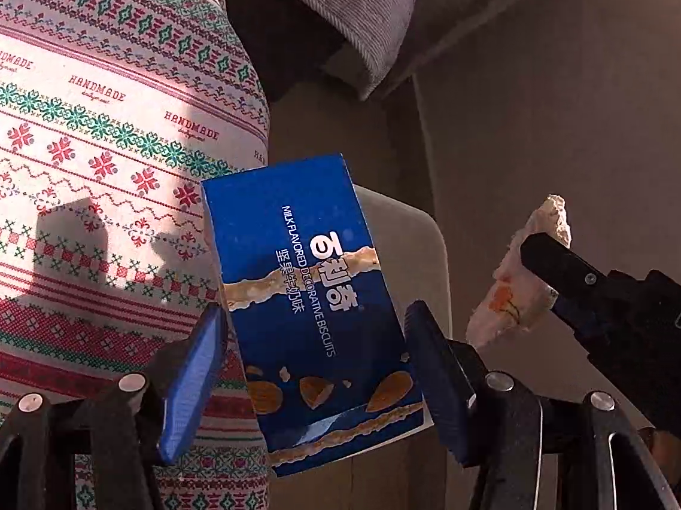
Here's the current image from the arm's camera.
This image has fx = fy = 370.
Ignore everything else; how wide is the blue cardboard biscuit box? (in inches) Round it.
2

